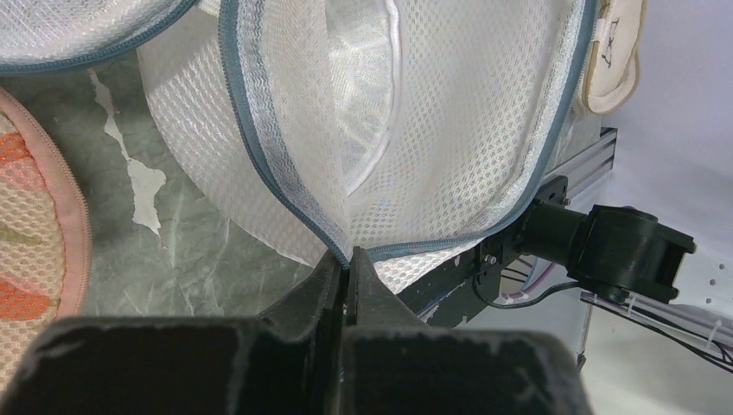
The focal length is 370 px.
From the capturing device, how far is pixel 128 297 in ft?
0.618

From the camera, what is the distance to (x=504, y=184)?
0.569 feet

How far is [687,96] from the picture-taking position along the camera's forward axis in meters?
0.514

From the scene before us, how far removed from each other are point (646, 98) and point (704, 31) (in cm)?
9.9

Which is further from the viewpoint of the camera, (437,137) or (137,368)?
(437,137)

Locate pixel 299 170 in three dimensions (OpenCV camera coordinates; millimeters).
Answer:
(-22, -13, 125)

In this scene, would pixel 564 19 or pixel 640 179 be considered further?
pixel 640 179

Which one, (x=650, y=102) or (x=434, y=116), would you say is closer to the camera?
(x=434, y=116)

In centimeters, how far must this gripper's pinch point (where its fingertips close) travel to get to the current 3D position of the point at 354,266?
3.3

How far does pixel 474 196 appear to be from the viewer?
175 millimetres

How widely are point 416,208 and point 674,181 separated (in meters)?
0.592

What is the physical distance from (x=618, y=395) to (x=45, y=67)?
3.714ft

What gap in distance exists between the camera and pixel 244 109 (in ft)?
0.375

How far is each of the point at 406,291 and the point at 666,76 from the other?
50.4 cm

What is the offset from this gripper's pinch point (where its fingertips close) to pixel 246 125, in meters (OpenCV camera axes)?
(-0.031, -0.043, -0.035)

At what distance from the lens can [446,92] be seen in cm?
20.1

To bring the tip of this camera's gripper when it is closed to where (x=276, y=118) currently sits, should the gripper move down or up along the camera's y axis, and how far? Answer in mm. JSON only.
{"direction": "up", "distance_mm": 47}

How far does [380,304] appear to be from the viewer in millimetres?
87

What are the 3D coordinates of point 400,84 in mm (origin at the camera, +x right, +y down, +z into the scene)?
(21, -77, 228)

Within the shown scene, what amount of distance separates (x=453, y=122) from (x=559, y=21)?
6.4cm

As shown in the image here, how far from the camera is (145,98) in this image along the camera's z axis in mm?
171

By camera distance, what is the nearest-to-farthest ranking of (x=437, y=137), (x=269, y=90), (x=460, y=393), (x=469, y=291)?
1. (x=460, y=393)
2. (x=269, y=90)
3. (x=437, y=137)
4. (x=469, y=291)

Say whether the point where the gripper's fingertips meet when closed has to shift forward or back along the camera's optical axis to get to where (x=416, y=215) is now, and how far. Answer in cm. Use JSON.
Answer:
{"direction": "forward", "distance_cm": 2.8}

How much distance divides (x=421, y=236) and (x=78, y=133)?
0.512ft

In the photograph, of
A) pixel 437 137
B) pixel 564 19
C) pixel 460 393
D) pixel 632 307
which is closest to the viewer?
pixel 460 393

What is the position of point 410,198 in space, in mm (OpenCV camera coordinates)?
(22, -6, 188)

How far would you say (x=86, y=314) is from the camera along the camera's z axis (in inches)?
7.02
